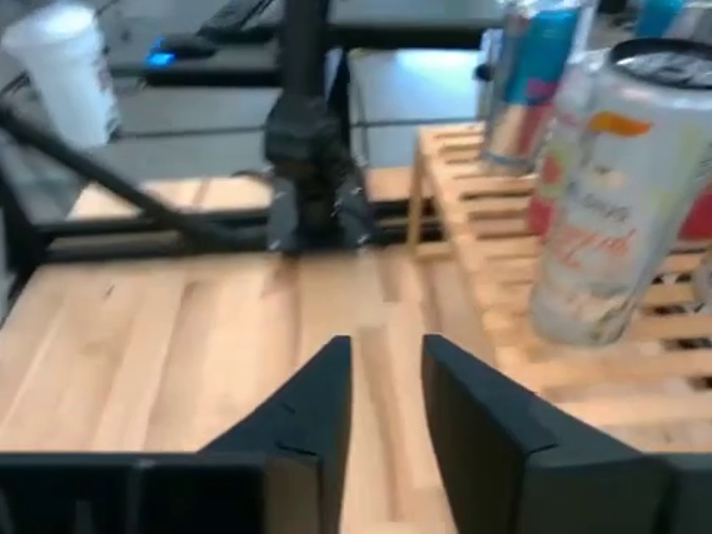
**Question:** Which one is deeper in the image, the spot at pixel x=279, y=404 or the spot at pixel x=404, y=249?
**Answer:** The spot at pixel x=404, y=249

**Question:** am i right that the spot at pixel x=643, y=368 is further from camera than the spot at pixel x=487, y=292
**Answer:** No

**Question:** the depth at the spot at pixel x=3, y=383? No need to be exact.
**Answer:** 47 cm

